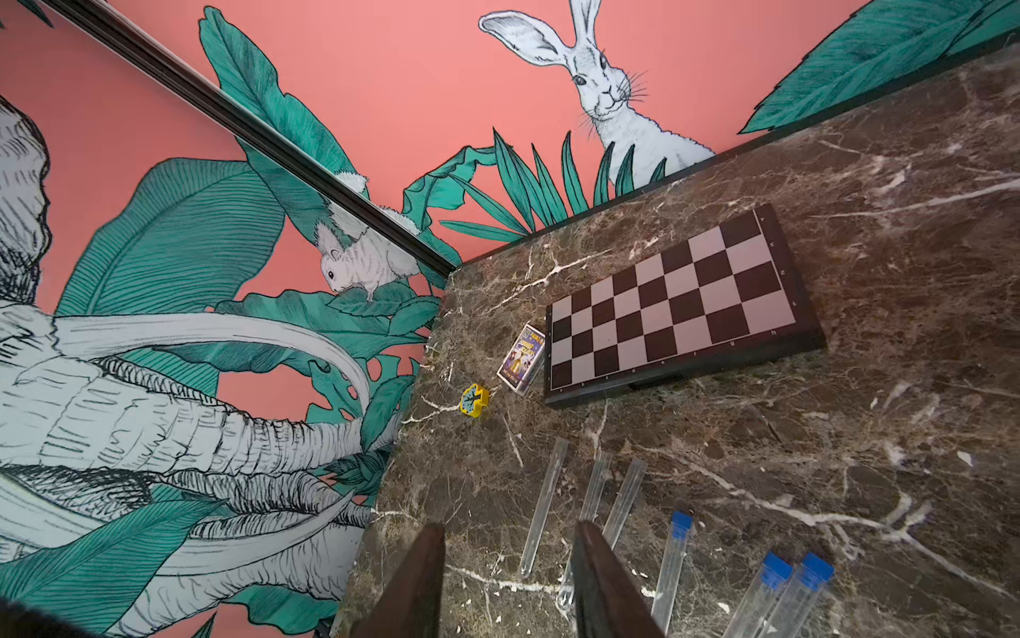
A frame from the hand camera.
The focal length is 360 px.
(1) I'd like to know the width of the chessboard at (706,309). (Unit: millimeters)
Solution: 142 mm
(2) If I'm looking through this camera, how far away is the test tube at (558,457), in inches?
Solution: 17.1 in
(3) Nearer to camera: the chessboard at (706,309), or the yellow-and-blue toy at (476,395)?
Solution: The chessboard
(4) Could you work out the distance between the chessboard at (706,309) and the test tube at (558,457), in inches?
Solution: 9.0 in
